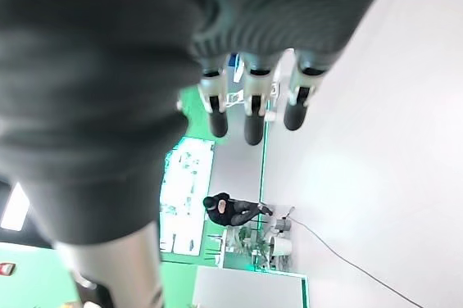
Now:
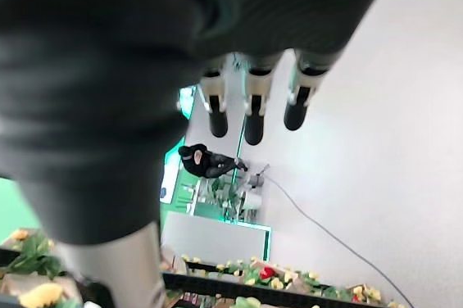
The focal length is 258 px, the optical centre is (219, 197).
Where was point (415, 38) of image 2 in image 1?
[423, 76]
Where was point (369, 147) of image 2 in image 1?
[399, 183]
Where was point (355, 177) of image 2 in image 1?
[390, 215]
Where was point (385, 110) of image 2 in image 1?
[408, 145]
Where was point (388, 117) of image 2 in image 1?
[413, 152]
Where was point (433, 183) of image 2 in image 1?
out of view
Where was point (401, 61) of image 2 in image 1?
[414, 98]
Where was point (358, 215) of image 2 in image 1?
[402, 256]
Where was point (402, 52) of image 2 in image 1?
[413, 90]
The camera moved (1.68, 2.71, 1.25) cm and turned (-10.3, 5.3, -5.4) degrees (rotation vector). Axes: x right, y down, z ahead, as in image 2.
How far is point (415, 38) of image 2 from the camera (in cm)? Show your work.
Same point in image 1: (423, 76)
Lens distortion: small
Corrected for the turn = (423, 76) rotated by (10.3, -5.3, 5.4) degrees = (417, 45)
Shift in y = 45 − 38 = 7 px, too small to triangulate
Depth by eye ≈ 124.0 cm
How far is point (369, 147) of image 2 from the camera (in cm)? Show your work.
Same point in image 1: (399, 183)
Lens distortion: small
Corrected for the turn = (399, 183) rotated by (10.3, -5.3, 5.4) degrees = (371, 153)
Shift in y = 153 − 147 = 6 px, too small to triangulate
Depth by eye ≈ 132.3 cm
